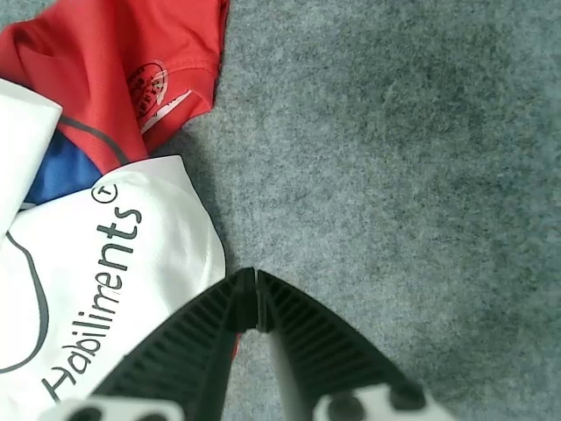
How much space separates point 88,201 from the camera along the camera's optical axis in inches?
7.17

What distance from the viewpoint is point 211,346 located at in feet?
0.310

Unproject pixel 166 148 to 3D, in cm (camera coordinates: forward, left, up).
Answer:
(23.7, 6.8, 3.7)

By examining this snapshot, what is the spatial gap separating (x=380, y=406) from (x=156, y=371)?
48mm

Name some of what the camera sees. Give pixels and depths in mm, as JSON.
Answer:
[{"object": "white shirt", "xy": [96, 262], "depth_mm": 186}, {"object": "red shirt", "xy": [114, 69], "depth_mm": 193}, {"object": "blue shirt", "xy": [57, 170], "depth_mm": 186}]

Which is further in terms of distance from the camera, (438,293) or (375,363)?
(438,293)

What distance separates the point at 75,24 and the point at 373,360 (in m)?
0.208

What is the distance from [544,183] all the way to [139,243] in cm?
22.4

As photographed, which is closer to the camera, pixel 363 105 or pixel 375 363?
pixel 375 363

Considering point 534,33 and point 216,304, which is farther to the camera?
point 534,33

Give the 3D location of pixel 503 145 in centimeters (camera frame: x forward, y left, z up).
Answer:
(22.5, -12.7, 3.7)

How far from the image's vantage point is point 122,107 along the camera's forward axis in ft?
0.635

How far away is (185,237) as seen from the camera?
8.10 inches

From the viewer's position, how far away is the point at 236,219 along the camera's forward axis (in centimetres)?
24.3

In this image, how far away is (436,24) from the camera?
0.216 m

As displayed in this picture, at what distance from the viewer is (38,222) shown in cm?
18.2

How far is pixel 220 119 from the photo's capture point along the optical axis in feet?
0.760

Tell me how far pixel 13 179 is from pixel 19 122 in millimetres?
26
